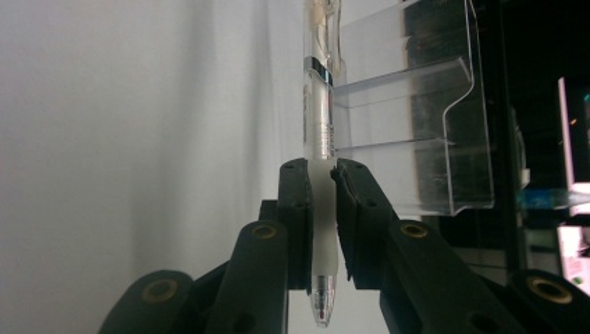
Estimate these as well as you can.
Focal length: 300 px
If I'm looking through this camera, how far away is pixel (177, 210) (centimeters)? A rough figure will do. About 13 cm.
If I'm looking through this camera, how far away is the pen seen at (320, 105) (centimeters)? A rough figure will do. About 10 cm.
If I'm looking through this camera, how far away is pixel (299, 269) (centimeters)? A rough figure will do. About 8 cm.
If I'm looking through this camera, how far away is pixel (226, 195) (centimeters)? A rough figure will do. About 15 cm.
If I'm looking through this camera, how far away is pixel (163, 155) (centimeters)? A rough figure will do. About 13 cm.
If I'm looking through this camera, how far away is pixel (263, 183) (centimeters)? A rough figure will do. About 18 cm.
